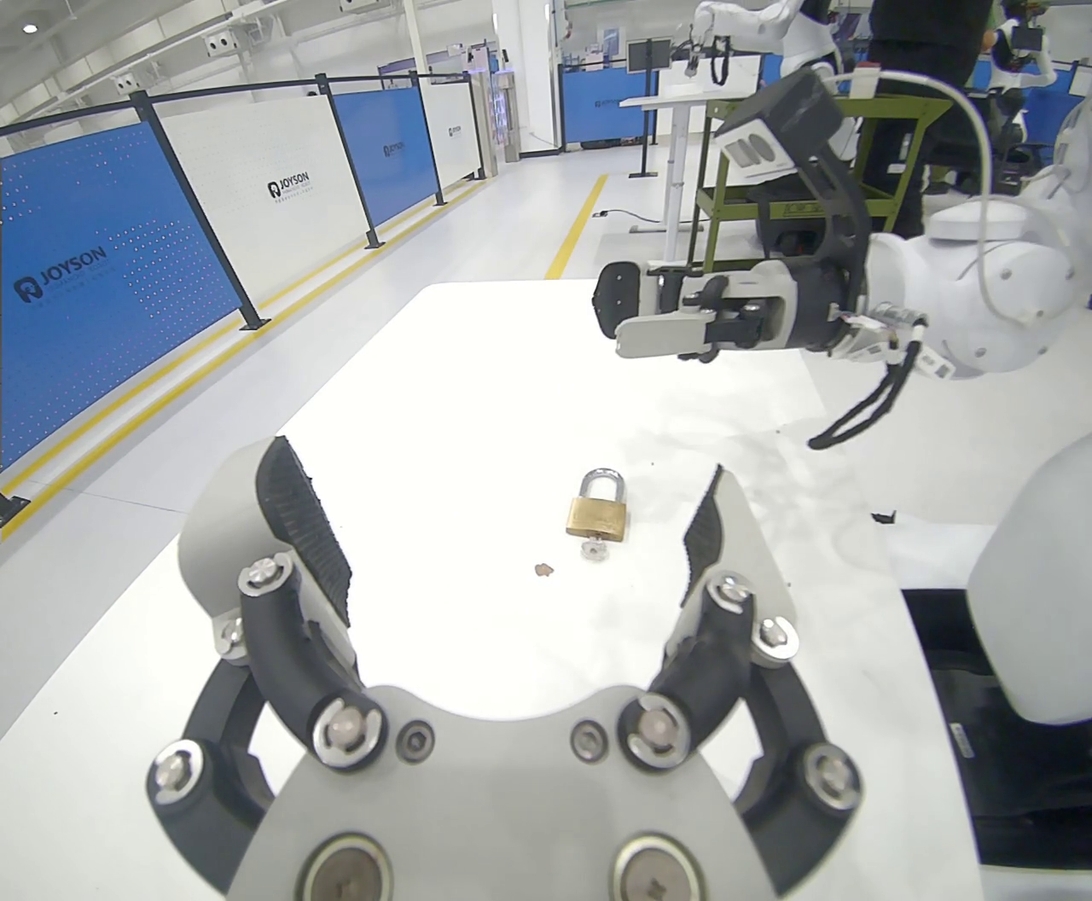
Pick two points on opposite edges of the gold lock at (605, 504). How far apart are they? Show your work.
Physical size ~ 4.1 cm
Edges: (574, 499), (624, 507)
Size in the image = sqrt((624 - 574)**2 + (507 - 499)**2) = 51 px
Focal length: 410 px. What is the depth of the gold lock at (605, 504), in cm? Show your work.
Depth = focal length * physical size / size in the image = 410 * 4.1 / 51 = 33.0 cm
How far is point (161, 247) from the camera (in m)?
1.86
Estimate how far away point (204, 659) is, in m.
0.28
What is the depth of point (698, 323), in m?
0.23
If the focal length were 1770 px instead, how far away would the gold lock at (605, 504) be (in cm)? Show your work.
Depth = focal length * physical size / size in the image = 1770 * 4.1 / 51 = 142.3 cm
